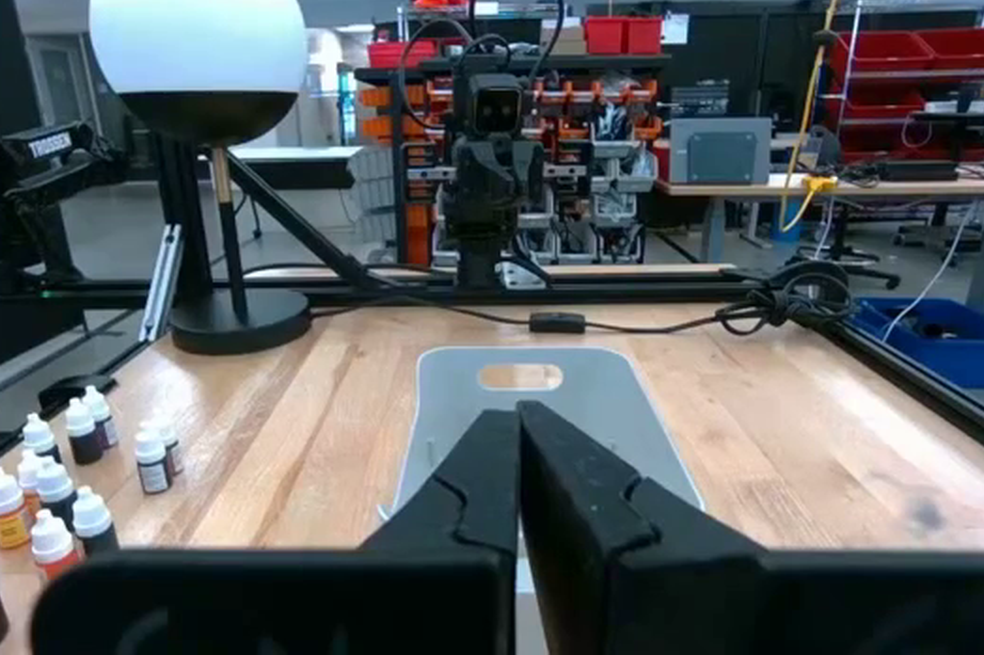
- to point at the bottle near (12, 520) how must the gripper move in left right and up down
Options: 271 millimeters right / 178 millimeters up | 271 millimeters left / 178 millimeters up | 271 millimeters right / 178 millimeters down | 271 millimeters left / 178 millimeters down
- 271 millimeters left / 178 millimeters down
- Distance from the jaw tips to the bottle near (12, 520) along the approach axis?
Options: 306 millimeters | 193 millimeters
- 193 millimeters
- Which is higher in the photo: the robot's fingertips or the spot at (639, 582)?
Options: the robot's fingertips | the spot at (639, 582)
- the robot's fingertips
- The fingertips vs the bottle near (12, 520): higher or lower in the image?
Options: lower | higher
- higher
